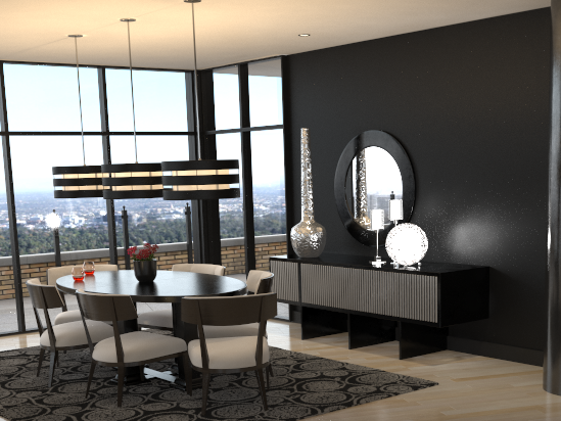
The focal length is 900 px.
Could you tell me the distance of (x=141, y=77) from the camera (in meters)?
10.2

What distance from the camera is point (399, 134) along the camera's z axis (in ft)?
26.9

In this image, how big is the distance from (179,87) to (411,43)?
335 centimetres

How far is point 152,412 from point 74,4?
281cm

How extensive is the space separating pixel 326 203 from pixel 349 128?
0.80 m

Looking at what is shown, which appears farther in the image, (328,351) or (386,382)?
(328,351)

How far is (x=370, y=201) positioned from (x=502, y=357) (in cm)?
200

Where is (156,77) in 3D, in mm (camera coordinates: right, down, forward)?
(-1366, -1454, 10332)

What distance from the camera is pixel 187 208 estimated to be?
10.6 m

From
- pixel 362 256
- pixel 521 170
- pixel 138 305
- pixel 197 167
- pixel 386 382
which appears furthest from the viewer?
pixel 138 305

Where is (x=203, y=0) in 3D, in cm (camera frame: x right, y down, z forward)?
(-51, -140, 635)

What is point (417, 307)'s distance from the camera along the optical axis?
727 cm

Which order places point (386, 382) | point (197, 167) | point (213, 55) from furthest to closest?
point (213, 55)
point (386, 382)
point (197, 167)

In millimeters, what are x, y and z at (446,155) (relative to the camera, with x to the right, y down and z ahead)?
(1408, -457, 7774)

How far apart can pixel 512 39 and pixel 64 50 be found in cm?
406

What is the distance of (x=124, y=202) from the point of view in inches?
397

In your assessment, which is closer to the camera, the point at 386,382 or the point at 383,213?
the point at 386,382

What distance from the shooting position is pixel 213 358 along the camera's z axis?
5908mm

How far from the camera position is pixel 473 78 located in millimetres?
7514

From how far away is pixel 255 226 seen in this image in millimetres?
9972

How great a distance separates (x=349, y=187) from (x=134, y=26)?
101 inches

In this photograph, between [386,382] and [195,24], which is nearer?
[386,382]

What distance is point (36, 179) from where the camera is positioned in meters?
9.49
